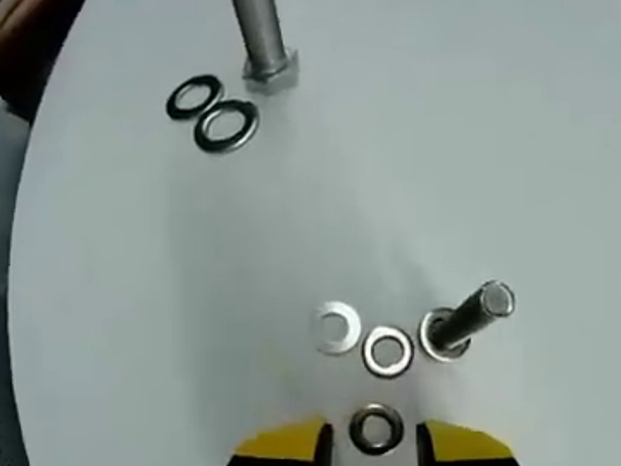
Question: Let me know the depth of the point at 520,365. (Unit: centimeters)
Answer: 11.7 centimetres

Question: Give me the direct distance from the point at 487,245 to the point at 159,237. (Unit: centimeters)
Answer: 14.7 centimetres

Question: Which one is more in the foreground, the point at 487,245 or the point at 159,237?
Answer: the point at 487,245

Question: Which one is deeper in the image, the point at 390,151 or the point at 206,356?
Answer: the point at 390,151

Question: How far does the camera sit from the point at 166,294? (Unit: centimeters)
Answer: 15.2 centimetres

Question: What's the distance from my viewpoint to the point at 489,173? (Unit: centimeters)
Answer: 15.4 centimetres

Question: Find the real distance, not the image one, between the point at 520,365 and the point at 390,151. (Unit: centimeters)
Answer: 11.0 centimetres

